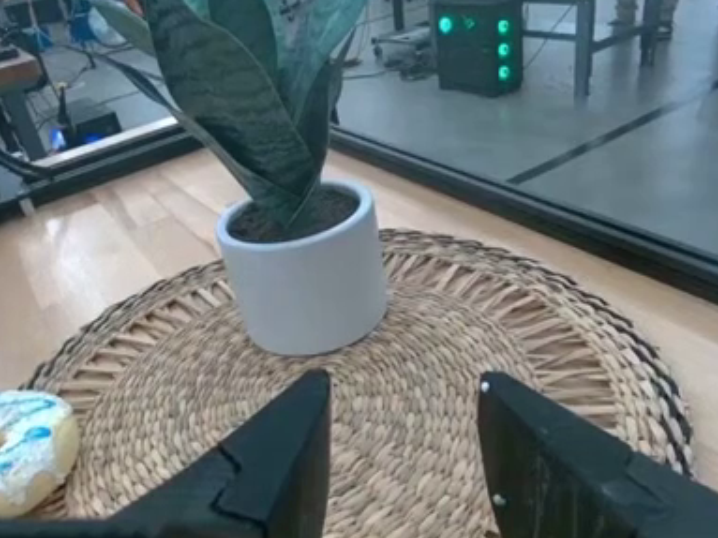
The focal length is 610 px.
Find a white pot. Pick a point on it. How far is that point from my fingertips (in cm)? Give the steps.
Where the fingertips would meet: pixel (405, 412), depth ≈ 10.9 cm
White pot: pixel (308, 282), depth ≈ 33.9 cm
Forward = object depth - fingertip depth = 33.9 - 10.9 = 23.0 cm
Right of the fingertips ≈ -3.2 cm
Down from the fingertips ≈ -3.4 cm
Straight-line distance = sqrt(forward^2 + right^2 + down^2) = sqrt(23.0^2 + (-3.2)^2 + (-3.4)^2) = 23.5 cm
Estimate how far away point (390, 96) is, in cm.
334.3
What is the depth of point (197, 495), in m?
0.064
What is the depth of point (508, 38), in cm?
277.2
